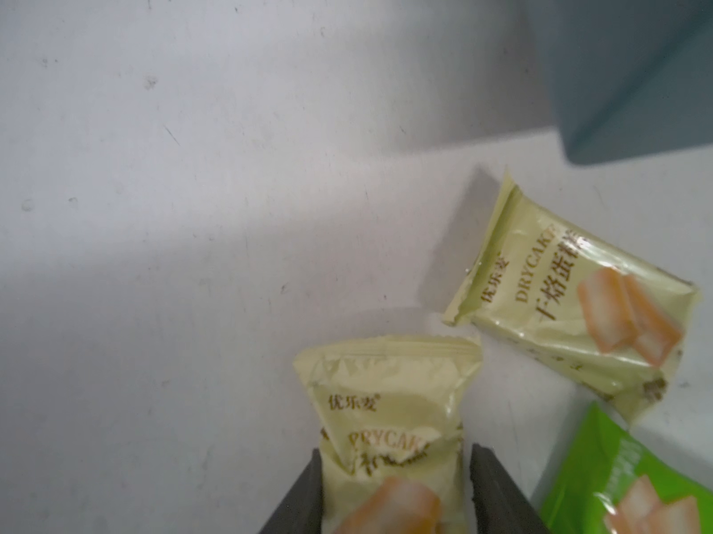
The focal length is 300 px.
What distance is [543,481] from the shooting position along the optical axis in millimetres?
99

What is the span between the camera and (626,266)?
3.72 inches

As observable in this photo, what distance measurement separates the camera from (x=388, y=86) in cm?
13.3

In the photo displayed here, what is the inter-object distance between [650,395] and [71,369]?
0.199m

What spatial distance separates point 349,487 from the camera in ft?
0.239

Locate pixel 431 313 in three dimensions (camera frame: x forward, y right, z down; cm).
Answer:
(11.1, 2.9, 1.7)

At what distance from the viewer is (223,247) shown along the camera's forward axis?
0.123 m

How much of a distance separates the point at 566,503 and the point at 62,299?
0.192 m

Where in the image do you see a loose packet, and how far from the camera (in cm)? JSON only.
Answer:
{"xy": [573, 301], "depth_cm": 9.5}

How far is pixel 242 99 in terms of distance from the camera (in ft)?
0.448

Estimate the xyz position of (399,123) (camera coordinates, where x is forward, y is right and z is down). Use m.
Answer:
(0.129, 0.019, -0.057)

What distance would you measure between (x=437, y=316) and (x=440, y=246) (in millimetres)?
26

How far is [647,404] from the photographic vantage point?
88 millimetres

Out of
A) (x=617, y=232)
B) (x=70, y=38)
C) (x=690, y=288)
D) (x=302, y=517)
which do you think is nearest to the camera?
(x=302, y=517)

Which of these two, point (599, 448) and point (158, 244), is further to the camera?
point (158, 244)

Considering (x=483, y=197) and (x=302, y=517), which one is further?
(x=483, y=197)

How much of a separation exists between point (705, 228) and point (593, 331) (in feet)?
0.245

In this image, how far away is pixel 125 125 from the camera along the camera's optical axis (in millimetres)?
137
